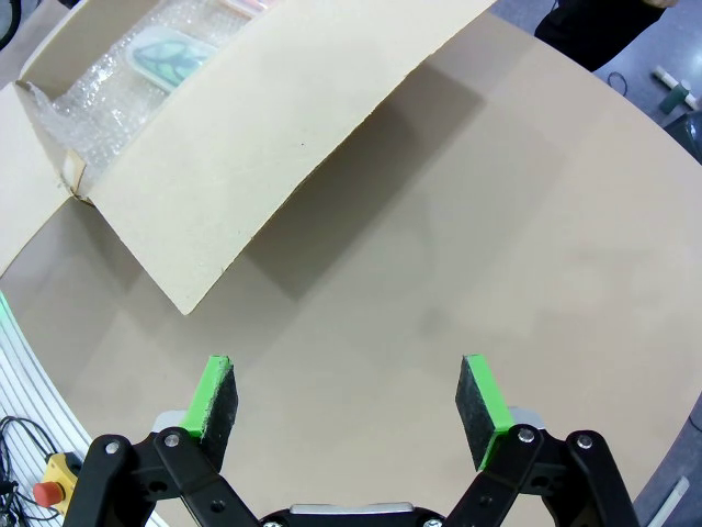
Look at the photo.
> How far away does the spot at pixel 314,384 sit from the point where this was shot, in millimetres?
Around 297 millimetres.
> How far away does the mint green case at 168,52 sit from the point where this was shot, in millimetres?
Around 367 millimetres.
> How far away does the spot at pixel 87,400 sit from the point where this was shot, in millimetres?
Around 324 millimetres.
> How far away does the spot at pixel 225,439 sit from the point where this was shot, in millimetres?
Around 112 millimetres.
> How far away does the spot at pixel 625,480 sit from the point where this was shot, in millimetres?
Around 245 millimetres.
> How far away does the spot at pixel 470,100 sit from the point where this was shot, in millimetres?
Around 319 millimetres.
